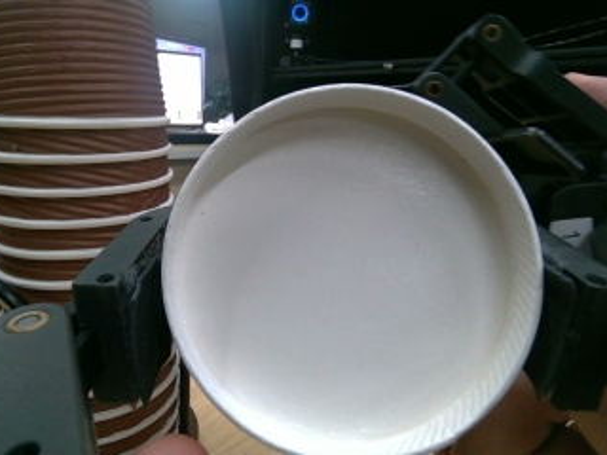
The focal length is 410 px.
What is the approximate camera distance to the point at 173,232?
0.080m

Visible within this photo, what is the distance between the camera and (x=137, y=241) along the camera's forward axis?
0.083 meters

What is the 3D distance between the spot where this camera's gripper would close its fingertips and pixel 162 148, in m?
0.115

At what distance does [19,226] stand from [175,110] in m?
2.087

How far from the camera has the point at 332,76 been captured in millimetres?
1388

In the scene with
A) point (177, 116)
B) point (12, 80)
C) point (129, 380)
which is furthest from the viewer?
point (177, 116)

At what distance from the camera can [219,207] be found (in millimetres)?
87

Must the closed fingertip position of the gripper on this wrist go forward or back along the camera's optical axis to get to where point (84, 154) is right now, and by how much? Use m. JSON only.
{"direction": "forward", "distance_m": 0.052}

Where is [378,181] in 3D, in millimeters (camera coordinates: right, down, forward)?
(16, -10, 89)

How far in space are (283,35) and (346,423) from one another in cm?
159.4

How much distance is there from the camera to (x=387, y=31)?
1.385m

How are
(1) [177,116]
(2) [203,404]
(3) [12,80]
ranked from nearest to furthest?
(3) [12,80], (2) [203,404], (1) [177,116]

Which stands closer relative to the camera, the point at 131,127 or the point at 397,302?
the point at 397,302

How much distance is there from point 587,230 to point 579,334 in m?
0.075

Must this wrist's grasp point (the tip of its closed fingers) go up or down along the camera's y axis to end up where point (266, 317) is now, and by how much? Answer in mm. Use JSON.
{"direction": "down", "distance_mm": 17}

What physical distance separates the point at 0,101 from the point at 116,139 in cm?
4.5

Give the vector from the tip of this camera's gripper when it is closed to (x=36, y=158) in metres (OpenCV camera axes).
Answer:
(-0.111, -0.030, 0.047)

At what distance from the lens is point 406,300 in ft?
0.284

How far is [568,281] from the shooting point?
0.074 m

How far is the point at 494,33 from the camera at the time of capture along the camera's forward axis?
0.145 metres

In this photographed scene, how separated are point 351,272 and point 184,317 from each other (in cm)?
3.5

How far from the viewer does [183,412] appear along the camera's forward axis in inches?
9.66

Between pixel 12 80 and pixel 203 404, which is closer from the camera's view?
pixel 12 80

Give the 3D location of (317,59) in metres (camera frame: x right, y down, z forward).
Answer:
(0.050, -0.603, 1.480)

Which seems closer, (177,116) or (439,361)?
(439,361)

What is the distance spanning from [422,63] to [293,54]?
0.504 m

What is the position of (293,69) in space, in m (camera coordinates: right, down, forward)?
(-0.039, -0.565, 1.466)
